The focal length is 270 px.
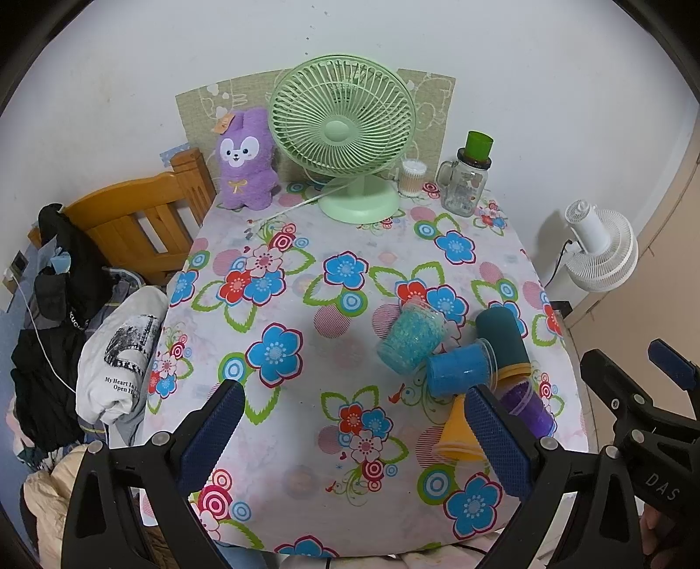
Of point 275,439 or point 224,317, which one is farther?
point 224,317

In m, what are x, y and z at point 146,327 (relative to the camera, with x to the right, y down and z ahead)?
(-0.500, 0.054, 0.512)

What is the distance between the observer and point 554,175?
0.560m

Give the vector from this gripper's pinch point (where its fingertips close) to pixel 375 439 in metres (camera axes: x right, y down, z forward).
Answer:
(0.030, 0.135, 0.180)

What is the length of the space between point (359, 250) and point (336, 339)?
180 mm

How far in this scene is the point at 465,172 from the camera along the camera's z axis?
45.9 cm

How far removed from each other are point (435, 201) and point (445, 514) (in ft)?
1.972

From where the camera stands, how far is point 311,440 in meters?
0.309

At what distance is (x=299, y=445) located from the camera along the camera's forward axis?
30.5 centimetres

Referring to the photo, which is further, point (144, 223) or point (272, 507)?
point (144, 223)

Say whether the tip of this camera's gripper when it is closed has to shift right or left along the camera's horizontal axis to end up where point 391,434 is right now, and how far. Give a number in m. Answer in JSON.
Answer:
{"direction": "right", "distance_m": 0.050}

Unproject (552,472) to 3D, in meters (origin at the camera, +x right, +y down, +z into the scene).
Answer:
(0.056, 0.047, 0.049)

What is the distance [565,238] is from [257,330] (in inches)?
42.87

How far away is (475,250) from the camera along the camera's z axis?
488 mm

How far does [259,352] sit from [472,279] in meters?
0.376

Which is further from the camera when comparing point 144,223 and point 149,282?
point 149,282

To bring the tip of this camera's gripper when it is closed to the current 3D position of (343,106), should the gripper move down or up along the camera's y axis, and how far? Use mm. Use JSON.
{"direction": "up", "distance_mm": 297}

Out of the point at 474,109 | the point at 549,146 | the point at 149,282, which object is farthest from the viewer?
the point at 149,282

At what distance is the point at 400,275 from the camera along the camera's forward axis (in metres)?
0.450

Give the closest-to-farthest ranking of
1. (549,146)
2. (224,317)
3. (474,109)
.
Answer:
(224,317), (474,109), (549,146)

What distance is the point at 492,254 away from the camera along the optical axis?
48.4cm

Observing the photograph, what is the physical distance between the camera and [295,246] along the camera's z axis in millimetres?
482

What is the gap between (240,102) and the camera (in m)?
0.412

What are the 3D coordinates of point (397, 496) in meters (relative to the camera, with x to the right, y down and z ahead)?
(0.056, 0.237, 0.269)

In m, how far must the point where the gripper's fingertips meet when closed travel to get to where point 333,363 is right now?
0.242

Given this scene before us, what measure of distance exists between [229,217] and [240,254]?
5.29 inches

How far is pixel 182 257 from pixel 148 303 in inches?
8.79
